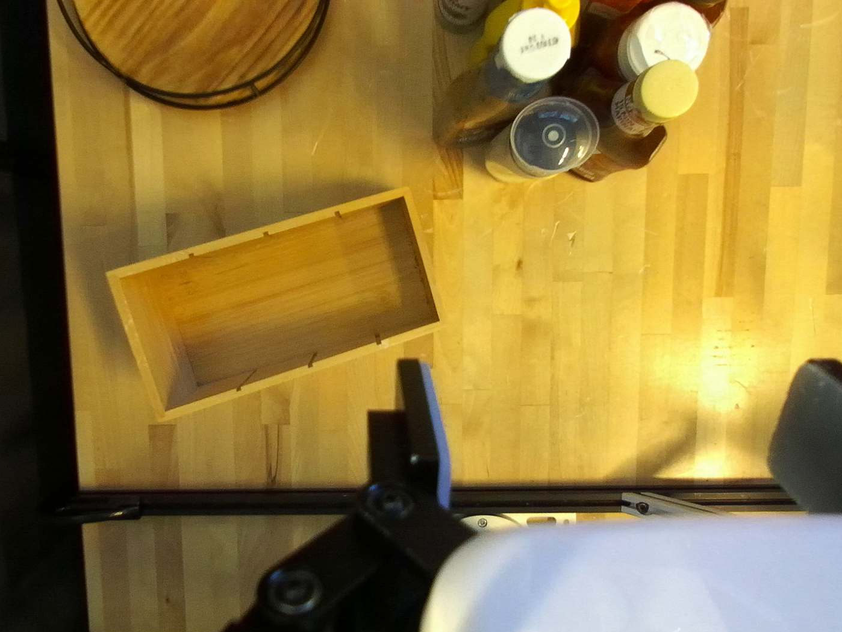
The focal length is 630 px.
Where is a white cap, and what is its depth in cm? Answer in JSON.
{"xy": [536, 35], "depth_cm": 37.5}
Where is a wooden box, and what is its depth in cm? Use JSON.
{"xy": [268, 303], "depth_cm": 60.2}
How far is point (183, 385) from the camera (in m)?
0.57
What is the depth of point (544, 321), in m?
0.60
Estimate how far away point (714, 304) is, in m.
0.60
